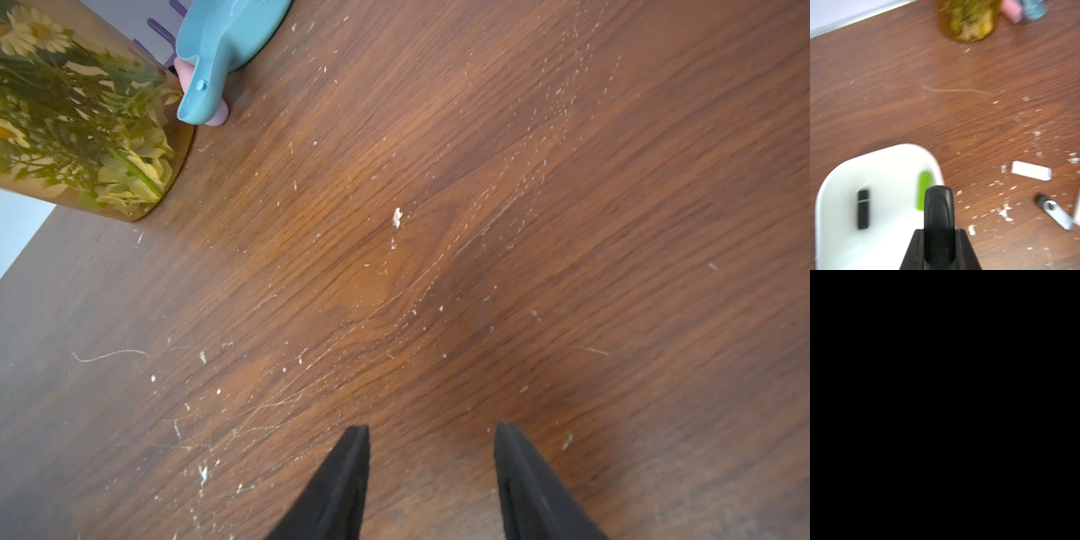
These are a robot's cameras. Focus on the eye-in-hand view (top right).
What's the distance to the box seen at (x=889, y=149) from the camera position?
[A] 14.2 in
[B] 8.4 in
[B]
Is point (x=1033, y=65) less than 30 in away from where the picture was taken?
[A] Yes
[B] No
[A]
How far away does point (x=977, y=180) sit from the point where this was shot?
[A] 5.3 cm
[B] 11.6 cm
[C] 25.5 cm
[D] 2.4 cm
[C]
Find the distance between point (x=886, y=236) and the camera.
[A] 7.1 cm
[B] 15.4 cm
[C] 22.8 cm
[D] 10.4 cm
[C]
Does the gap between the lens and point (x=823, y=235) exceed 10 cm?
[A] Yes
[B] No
[A]
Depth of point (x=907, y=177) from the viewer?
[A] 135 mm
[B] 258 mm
[B]
